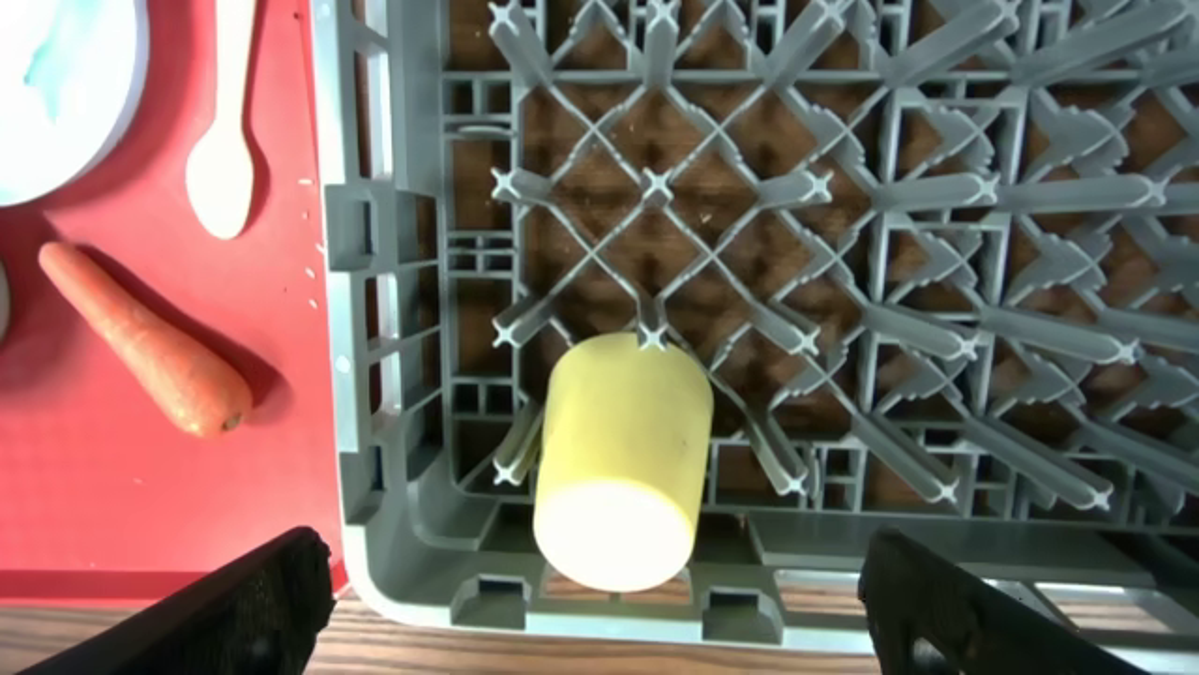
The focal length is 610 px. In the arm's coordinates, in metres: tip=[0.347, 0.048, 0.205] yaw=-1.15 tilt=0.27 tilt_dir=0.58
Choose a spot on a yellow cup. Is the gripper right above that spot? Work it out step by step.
Yellow cup: at (626, 432)
Going straight down, the gripper lands at: (611, 368)
Error right in the image ≈ 0.006 m
Error up in the image ≈ -0.018 m
Image right, in the arm's axes = (cos(yaw), sin(yaw)) = (cos(-1.15), sin(-1.15)) = (0.408, -0.913)
Image up, in the arm's axes = (-sin(yaw), cos(yaw)) = (0.913, 0.408)
Move = error right * image right + error up * image up = 0.006 * (0.408, -0.913) + (-0.018) * (0.913, 0.408) = (-0.014, -0.013) m
Goal = tip + move = (0.347, 0.048) + (-0.014, -0.013) = (0.333, 0.035) m
Length of the move = sqrt((-0.014)^2 + (-0.013)^2) = 0.019 m
Lined up (within 0.02 m)? 0.019 < 0.02, so yes
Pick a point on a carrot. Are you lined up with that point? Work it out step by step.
Carrot: at (193, 383)
Going straight down, the gripper lands at: (611, 368)
Error right in the image ≈ -0.207 m
Error up in the image ≈ -0.021 m
Image right, in the arm's axes = (cos(yaw), sin(yaw)) = (cos(-1.15), sin(-1.15)) = (0.408, -0.913)
Image up, in the arm's axes = (-sin(yaw), cos(yaw)) = (0.913, 0.408)
Move = error right * image right + error up * image up = -0.207 * (0.408, -0.913) + (-0.021) * (0.913, 0.408) = (-0.104, 0.180) m
Goal = tip + move = (0.347, 0.048) + (-0.104, 0.180) = (0.243, 0.228) m
Length of the move = sqrt((-0.104)^2 + 0.180^2) = 0.208 m
Lined up (within 0.02 m)? 0.208 >= 0.02, so no
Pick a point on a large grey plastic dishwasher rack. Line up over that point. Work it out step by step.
Large grey plastic dishwasher rack: at (1025, 499)
Going straight down, the gripper lands at: (611, 368)
Error right in the image ≈ 0.202 m
Error up in the image ≈ -0.076 m
Image right, in the arm's axes = (cos(yaw), sin(yaw)) = (cos(-1.15), sin(-1.15)) = (0.408, -0.913)
Image up, in the arm's axes = (-sin(yaw), cos(yaw)) = (0.913, 0.408)
Move = error right * image right + error up * image up = 0.202 * (0.408, -0.913) + (-0.076) * (0.913, 0.408) = (0.013, -0.215) m
Goal = tip + move = (0.347, 0.048) + (0.013, -0.215) = (0.360, -0.167) m
Length of the move = sqrt(0.013^2 + (-0.215)^2) = 0.215 m
Lined up to begin with (within 0.02 m)? 0.215 >= 0.02, so no
